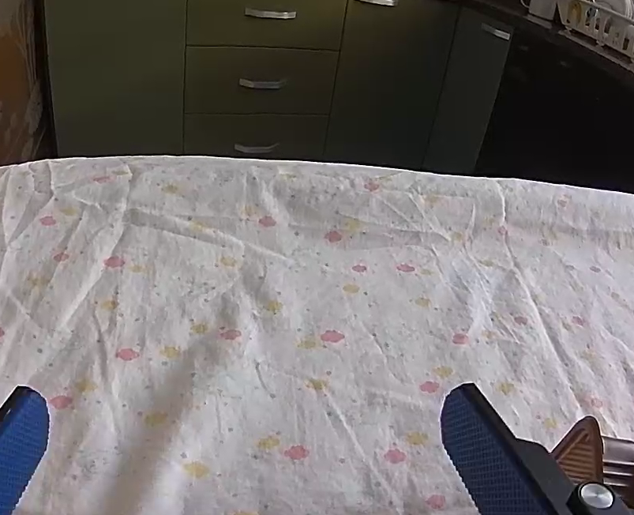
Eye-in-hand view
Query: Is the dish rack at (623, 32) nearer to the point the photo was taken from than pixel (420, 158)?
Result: Yes.
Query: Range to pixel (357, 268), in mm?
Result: 285 millimetres.
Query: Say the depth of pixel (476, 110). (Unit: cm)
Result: 143.3 centimetres.
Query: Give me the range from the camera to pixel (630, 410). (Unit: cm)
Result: 22.8 centimetres.
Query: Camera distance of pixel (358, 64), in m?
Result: 1.446 metres.
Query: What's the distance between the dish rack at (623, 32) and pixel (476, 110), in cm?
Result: 55.3 centimetres.
